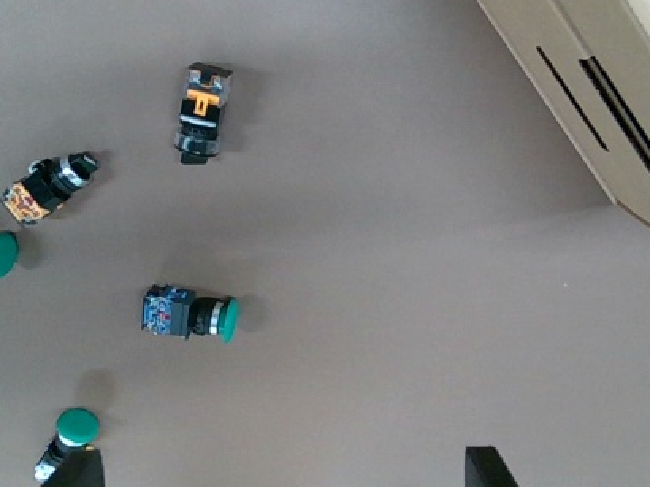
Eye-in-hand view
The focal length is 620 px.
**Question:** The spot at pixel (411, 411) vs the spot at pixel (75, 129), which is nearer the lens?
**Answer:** It looks like the spot at pixel (75, 129) is nearer.

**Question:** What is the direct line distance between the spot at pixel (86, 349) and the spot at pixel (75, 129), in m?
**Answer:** Looks like 0.205 metres.

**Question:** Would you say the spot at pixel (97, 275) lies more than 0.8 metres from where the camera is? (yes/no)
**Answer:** No

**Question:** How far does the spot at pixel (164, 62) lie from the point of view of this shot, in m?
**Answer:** Maybe 0.475 metres.

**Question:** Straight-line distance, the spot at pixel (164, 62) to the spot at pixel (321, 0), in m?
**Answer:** My estimate is 0.130 metres.

